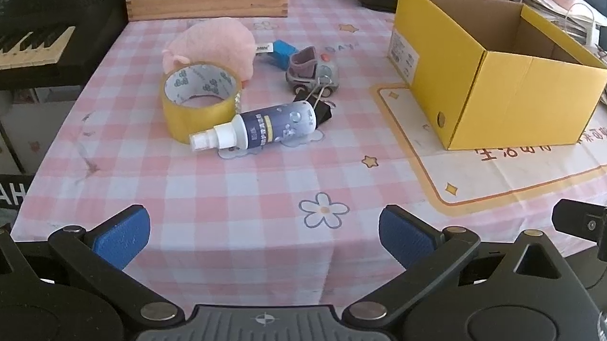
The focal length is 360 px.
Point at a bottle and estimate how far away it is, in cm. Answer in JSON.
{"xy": [258, 127], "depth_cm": 30.8}
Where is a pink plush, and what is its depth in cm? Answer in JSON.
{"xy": [224, 42], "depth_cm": 37.2}
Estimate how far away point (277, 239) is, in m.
0.249
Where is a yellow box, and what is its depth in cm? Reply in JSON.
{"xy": [494, 76], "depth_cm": 27.0}
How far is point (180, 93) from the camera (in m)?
0.374
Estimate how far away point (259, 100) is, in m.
0.391
